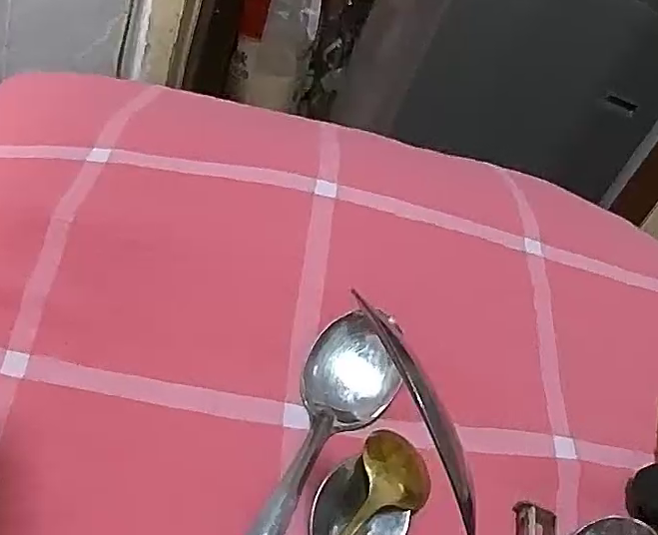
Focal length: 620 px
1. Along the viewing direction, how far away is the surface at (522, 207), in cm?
approximately 30.8 cm
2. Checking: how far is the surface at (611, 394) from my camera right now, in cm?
approximately 23.8 cm
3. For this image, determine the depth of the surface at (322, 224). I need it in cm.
approximately 25.9 cm
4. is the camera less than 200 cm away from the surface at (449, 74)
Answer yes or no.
yes
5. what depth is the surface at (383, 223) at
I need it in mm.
approximately 268 mm
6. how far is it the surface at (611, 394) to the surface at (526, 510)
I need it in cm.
approximately 7.4 cm
